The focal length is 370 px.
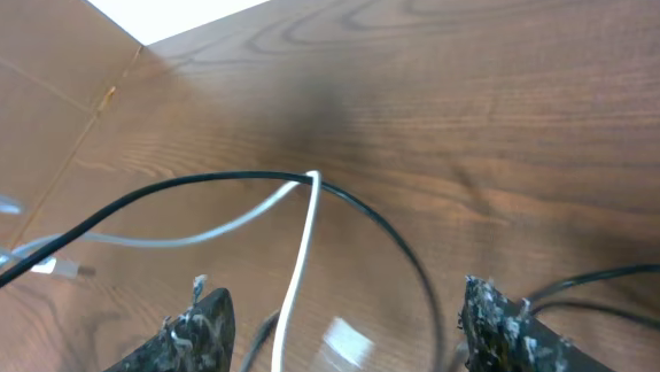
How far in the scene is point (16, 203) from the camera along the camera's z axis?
0.803m

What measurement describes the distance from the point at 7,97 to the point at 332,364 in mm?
890

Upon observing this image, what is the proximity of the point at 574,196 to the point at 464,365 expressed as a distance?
124 mm

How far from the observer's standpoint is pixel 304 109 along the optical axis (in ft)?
1.416

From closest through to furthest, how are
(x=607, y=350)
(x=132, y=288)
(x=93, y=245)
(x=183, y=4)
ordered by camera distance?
(x=607, y=350)
(x=132, y=288)
(x=93, y=245)
(x=183, y=4)

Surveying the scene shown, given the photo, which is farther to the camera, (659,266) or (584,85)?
(584,85)

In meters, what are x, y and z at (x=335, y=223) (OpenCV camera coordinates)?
(0.005, 0.033, 0.328)

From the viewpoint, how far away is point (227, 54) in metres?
0.631

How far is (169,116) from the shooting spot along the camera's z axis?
0.650 metres

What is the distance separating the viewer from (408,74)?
361 millimetres

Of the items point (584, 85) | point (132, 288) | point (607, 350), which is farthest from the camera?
point (132, 288)

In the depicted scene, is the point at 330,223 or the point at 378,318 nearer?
the point at 378,318

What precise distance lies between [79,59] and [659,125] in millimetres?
1033

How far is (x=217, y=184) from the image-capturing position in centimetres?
46.4

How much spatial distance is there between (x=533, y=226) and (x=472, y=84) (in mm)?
137

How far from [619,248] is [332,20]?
41.2 centimetres

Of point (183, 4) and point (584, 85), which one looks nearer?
point (584, 85)

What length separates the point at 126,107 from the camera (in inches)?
31.87

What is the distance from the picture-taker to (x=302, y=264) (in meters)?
0.314

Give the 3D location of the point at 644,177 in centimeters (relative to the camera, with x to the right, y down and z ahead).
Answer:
(18.3, -0.5, 21.0)

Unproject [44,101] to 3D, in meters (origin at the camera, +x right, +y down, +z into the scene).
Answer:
(-0.621, -0.183, 0.819)

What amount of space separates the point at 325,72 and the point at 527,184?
272 mm

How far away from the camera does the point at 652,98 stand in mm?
226
